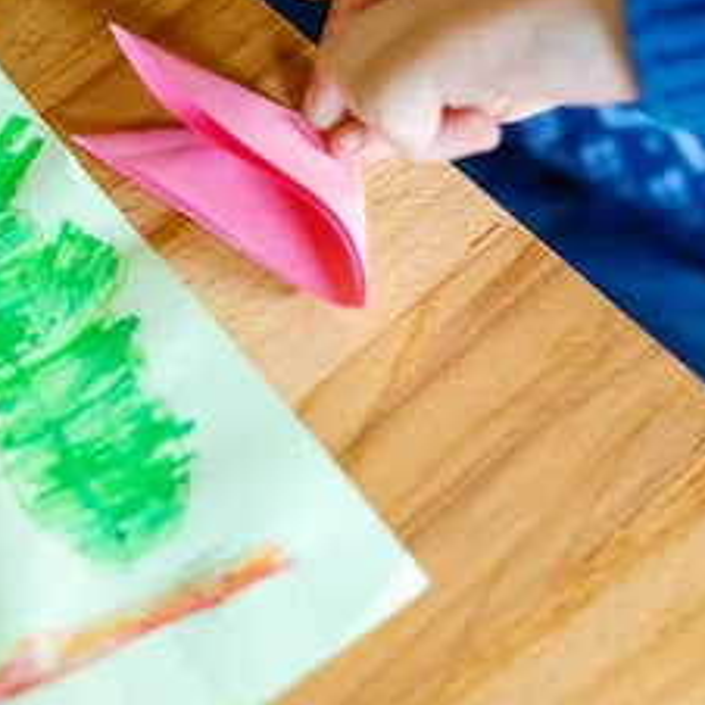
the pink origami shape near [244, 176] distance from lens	47.1cm.
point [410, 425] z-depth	44.0cm.
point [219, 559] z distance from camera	41.8cm.
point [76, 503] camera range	42.3cm.
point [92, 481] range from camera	42.5cm.
